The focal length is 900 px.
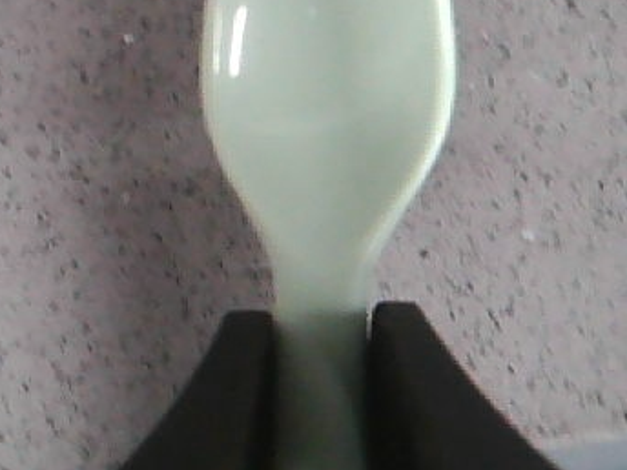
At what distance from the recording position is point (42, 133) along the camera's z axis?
27.6 cm

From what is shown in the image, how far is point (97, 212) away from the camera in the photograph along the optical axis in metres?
0.28

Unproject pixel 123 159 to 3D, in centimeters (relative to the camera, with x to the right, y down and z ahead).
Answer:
(-5.8, -2.3, 27.7)

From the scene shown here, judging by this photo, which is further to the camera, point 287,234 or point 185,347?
point 185,347

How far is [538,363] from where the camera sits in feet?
0.91

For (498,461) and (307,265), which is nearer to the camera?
(498,461)

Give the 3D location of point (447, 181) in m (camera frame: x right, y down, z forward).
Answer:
(0.041, -0.016, 0.277)

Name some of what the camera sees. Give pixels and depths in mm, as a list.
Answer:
- spoon (328, 71): 119 mm

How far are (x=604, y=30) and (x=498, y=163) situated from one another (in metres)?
0.05

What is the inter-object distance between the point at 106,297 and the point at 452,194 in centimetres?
10.9

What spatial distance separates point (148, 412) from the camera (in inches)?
10.84

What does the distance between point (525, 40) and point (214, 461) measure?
0.22 meters

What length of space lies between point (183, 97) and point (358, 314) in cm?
17.9

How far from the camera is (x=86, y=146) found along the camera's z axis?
0.28m

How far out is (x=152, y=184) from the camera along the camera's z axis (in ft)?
0.91

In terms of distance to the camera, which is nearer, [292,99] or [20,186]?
[292,99]

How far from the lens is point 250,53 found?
0.12 metres

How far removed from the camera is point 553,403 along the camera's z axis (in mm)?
277
